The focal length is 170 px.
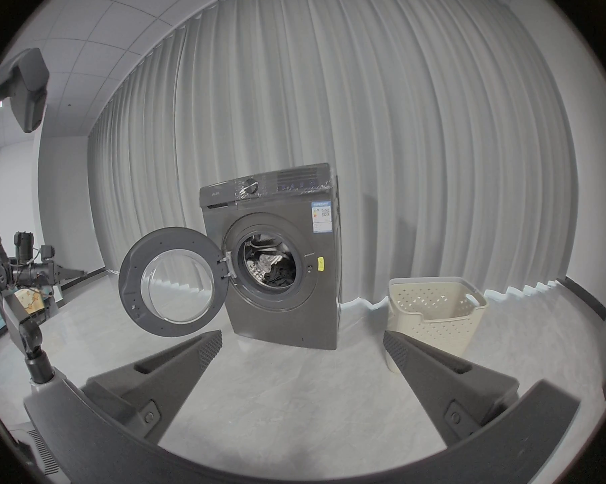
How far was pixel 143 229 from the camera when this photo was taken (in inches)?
59.51

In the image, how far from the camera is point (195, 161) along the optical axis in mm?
1102

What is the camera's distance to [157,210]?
1.382 meters

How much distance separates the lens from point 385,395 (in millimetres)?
499

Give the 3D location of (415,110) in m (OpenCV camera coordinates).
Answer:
(0.615, -0.714, 0.707)

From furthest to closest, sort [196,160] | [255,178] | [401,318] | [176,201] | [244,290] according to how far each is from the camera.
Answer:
[176,201]
[196,160]
[244,290]
[255,178]
[401,318]

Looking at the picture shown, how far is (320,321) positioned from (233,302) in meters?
0.453

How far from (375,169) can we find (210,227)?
90.3 cm

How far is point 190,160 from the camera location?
115.4 centimetres

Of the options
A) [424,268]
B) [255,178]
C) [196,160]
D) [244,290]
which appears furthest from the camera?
[196,160]

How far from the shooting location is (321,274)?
669mm

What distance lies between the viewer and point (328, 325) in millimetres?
726

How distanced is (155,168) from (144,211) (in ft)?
1.708

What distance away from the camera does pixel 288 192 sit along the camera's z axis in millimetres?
605

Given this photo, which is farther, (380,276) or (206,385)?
(380,276)

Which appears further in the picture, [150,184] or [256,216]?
[150,184]

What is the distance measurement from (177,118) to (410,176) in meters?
1.751

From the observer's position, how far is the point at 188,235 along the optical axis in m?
0.608

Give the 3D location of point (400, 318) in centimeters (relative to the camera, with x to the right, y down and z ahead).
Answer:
(33.7, 26.2, 52.4)

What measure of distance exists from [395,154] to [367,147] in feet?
0.542

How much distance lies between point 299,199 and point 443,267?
964mm

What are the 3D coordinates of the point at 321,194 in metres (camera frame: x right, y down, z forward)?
(0.062, -0.165, 0.586)

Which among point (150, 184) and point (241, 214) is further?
point (150, 184)
